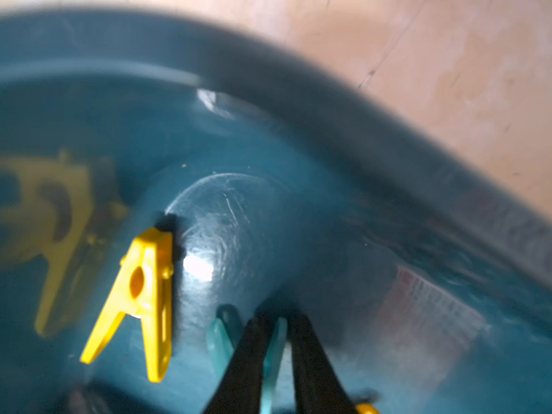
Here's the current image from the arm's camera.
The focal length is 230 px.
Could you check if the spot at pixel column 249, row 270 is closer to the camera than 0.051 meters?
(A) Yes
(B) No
B
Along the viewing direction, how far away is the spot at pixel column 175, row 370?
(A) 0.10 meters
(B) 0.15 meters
A
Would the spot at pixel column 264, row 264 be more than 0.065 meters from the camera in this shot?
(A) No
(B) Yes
B
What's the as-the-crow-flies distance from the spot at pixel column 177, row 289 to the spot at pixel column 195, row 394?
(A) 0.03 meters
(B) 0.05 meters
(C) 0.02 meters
B
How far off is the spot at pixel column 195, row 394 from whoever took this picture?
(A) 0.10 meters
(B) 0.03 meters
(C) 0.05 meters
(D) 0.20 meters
A
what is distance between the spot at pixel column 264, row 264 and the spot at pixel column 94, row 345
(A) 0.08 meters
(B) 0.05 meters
A
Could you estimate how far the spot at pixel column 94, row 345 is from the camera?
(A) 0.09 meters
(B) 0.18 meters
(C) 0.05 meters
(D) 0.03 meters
A
